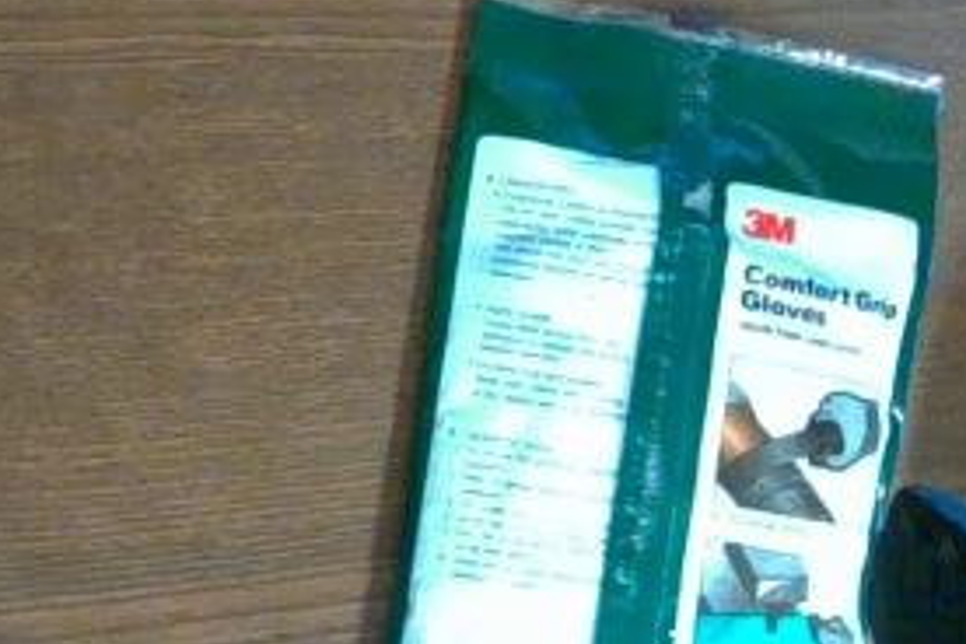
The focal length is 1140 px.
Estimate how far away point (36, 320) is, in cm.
30.9
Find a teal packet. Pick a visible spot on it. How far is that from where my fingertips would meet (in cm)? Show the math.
Where the fingertips would meet: pixel (307, 562), depth ≈ 9.5 cm
Teal packet: pixel (691, 187), depth ≈ 31.6 cm
Ahead = object depth − fingertip depth = 31.6 − 9.5 = 22.1 cm
Right of the fingertips ≈ 10.5 cm
Down from the fingertips ≈ -2.6 cm
Straight-line distance = √(ahead² + right² + down²) = √(22.1² + 10.5² + (-2.6)²) = 24.6 cm
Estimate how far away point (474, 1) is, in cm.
33.2
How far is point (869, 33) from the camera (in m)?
0.342
